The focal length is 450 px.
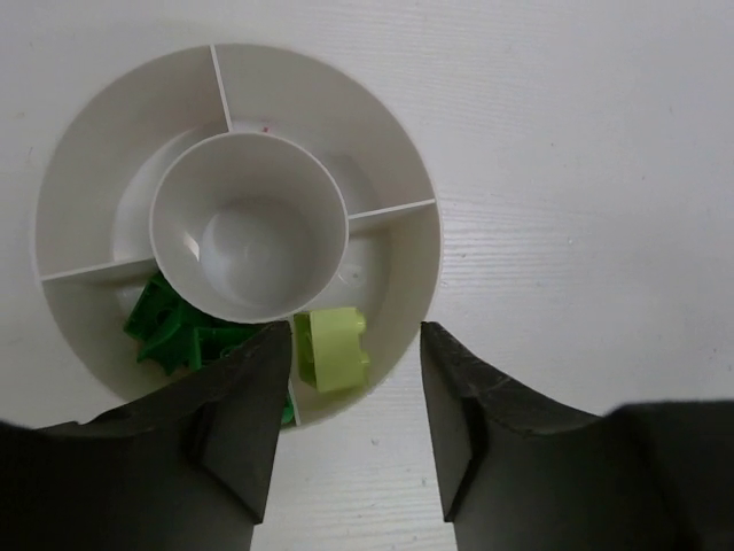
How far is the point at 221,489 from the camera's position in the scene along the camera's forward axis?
8.5cm

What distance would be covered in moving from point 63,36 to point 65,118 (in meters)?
0.044

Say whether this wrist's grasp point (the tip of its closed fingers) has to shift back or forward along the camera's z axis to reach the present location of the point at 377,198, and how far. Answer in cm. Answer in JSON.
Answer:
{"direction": "forward", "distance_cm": 5.1}

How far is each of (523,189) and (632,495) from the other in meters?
0.283

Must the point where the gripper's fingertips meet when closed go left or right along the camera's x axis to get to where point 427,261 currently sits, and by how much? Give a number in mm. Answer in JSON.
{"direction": "right", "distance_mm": 30}

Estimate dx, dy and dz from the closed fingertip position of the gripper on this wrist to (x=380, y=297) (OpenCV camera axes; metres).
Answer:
(0.011, -0.007, 0.098)

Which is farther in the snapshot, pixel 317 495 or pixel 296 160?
pixel 317 495

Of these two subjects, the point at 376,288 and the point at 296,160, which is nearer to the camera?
the point at 296,160

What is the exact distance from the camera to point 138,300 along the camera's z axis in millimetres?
214

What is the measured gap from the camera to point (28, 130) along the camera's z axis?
233mm

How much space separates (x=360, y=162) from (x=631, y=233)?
223mm

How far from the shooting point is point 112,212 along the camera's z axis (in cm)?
21.0

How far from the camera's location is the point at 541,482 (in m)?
0.053

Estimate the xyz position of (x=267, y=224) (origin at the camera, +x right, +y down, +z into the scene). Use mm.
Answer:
(-53, -30, 232)

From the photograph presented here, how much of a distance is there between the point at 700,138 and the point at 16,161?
44.4cm

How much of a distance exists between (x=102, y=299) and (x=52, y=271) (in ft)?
0.123

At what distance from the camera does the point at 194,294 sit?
0.145 metres

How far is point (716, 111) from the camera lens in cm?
33.5

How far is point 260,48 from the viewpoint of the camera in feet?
0.552

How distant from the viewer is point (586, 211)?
30.7 centimetres

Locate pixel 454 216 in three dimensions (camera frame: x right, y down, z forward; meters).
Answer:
(0.053, -0.042, 0.285)

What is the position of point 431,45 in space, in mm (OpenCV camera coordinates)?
(39, -151, 285)

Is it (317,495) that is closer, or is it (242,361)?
(242,361)

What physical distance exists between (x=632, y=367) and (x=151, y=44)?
0.367 metres

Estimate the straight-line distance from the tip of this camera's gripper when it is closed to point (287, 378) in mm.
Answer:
27

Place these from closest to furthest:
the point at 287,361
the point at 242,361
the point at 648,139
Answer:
the point at 242,361 → the point at 287,361 → the point at 648,139

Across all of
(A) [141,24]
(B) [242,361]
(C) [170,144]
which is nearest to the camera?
(B) [242,361]
